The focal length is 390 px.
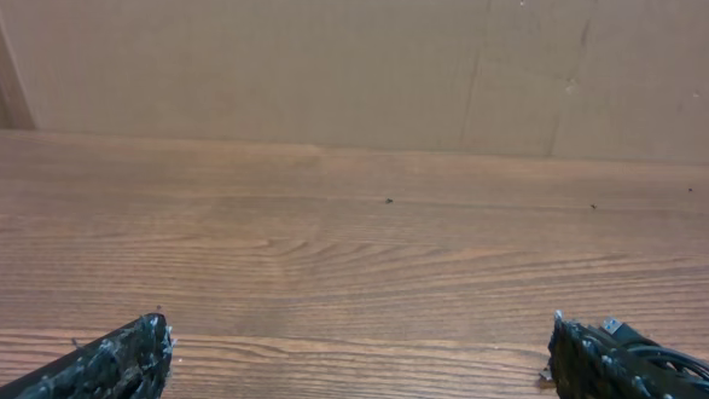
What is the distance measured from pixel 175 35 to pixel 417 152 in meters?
0.39

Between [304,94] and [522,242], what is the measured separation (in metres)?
0.37

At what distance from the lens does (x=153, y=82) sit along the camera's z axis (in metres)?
0.59

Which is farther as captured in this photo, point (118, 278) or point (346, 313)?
point (118, 278)

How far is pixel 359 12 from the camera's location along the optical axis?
533 mm

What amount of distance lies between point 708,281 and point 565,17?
0.37m

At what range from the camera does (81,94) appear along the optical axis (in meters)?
0.60

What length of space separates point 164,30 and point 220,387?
493 mm

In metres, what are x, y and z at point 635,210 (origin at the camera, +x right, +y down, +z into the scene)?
(0.359, 0.015, 0.484)

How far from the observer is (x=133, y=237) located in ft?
1.33

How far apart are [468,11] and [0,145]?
696 mm

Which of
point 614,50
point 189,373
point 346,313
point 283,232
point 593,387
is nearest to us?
point 593,387

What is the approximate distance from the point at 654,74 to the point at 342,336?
1.963 feet

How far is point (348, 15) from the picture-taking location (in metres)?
0.54

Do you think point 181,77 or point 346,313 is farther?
point 181,77

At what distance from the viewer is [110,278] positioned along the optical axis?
0.35 m

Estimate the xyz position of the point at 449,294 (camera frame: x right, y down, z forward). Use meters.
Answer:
(0.085, 0.085, 0.348)

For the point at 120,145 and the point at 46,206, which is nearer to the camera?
the point at 46,206

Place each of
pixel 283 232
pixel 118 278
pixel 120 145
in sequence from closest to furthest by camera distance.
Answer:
pixel 118 278
pixel 283 232
pixel 120 145

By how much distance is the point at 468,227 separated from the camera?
439 millimetres

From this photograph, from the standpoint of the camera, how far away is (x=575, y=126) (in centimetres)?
60.3

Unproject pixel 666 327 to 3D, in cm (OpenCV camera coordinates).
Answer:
(26.4, 10.8, 32.1)

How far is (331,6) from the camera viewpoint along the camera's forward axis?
531mm
